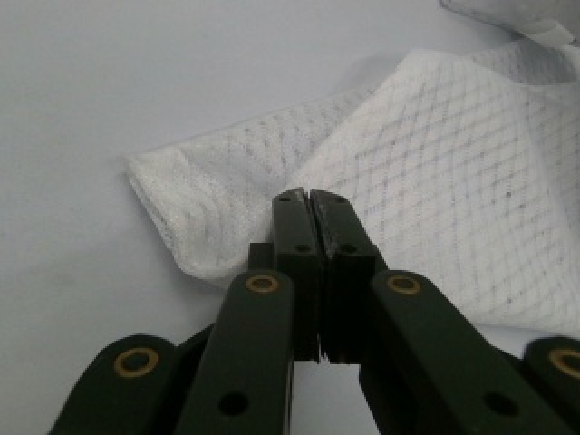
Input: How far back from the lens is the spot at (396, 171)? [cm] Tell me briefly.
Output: Looks like 12.9 cm.
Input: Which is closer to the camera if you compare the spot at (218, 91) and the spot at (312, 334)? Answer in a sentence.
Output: Pretty sure it's the spot at (312, 334).
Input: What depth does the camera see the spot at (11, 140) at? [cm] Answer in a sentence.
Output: It's roughly 9.2 cm from the lens.
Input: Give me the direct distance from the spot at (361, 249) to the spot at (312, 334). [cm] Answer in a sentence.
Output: It's about 1.9 cm.
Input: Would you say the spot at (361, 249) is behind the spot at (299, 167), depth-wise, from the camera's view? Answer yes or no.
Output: No
